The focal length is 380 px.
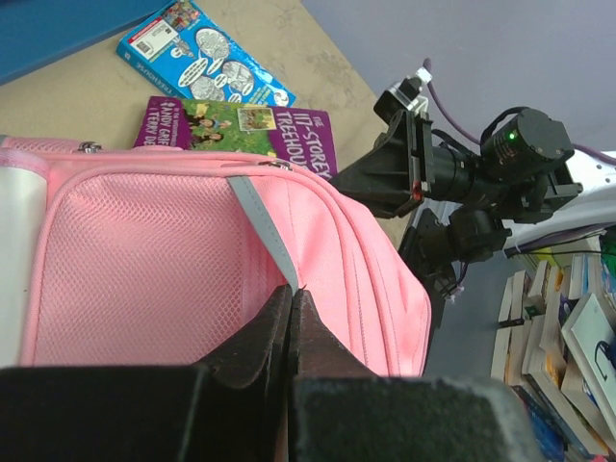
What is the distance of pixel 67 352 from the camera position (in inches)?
5.85

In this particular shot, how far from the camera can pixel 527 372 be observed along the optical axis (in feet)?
2.072

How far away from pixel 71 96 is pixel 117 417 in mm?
440

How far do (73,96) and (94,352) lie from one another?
33.2cm

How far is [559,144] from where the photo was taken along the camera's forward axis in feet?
1.160

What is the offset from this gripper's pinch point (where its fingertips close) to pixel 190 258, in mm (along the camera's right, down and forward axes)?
(-45, -14, 13)

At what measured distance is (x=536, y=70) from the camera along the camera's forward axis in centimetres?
67.1

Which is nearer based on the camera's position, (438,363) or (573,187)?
(573,187)

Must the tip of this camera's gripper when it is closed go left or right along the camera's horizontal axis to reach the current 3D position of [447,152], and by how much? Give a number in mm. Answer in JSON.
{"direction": "right", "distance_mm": 149}

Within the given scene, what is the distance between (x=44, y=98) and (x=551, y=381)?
795mm

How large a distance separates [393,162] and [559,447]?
2.253ft

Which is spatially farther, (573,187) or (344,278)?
(573,187)

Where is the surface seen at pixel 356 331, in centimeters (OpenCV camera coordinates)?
(1.9, 4.3, 16.5)

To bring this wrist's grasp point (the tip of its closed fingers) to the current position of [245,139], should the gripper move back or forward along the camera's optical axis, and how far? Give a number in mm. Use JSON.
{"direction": "forward", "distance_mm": 286}

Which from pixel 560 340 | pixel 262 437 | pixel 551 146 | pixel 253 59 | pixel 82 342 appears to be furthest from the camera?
pixel 560 340

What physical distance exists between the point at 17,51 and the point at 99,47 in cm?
8.4

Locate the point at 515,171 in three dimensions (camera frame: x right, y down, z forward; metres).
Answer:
(0.198, -0.061, 0.367)

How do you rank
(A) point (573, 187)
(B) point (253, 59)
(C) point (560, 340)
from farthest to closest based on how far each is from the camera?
(C) point (560, 340) > (B) point (253, 59) > (A) point (573, 187)

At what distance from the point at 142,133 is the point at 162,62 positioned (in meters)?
0.103

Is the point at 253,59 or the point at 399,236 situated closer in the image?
the point at 253,59

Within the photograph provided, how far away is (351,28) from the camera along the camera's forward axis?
2.439 feet

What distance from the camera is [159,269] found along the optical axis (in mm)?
158

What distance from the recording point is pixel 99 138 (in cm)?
37.8

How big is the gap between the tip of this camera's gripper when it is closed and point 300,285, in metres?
0.005

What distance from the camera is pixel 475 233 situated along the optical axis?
565 mm

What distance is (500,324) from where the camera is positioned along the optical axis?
770 mm

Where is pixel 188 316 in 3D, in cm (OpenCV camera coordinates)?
(-5.2, 3.4, 15.4)
